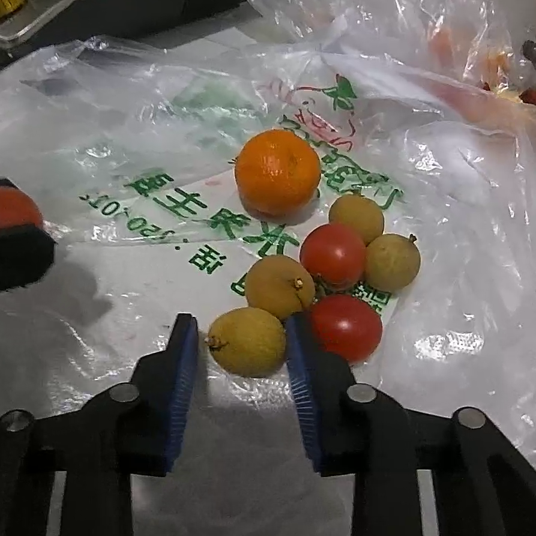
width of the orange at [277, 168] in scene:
3.8 cm
